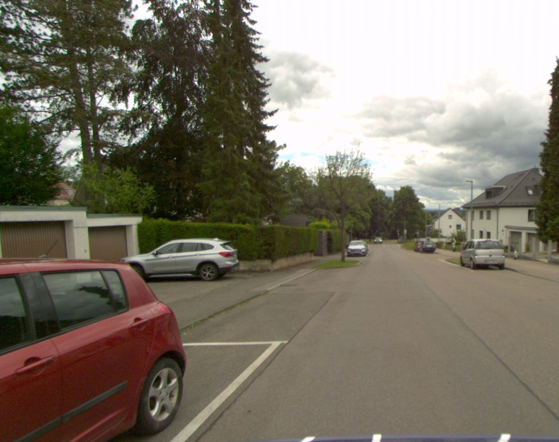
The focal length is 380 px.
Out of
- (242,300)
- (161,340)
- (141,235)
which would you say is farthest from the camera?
(141,235)

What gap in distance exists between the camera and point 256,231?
2128cm

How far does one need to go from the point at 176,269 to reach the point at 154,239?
3377 mm

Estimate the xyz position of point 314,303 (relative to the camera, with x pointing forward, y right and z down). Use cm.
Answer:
(1035, 103, 224)

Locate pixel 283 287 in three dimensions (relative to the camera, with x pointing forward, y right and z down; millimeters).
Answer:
(13726, 261, 2348)

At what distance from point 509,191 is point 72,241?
4400 cm

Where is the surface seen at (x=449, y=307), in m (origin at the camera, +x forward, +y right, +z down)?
(8.42, 4.10, 2.08)

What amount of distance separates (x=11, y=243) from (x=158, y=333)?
11733 millimetres

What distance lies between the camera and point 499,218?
41115 mm

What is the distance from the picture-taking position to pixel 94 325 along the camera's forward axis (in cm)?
342

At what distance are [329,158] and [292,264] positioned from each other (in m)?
7.08

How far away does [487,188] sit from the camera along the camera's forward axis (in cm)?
4782

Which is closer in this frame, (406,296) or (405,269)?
(406,296)

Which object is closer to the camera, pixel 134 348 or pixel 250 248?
pixel 134 348

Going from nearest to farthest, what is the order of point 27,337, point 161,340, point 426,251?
point 27,337 < point 161,340 < point 426,251

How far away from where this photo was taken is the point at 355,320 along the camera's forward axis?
25.3 ft

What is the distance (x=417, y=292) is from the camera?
439 inches

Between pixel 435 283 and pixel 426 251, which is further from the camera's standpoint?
pixel 426 251

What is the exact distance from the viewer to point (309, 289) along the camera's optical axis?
12923 millimetres

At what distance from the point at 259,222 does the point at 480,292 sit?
12.8 m

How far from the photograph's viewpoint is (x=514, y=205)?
39.8 meters

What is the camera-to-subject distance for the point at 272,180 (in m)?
24.5

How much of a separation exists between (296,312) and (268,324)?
55.4 inches
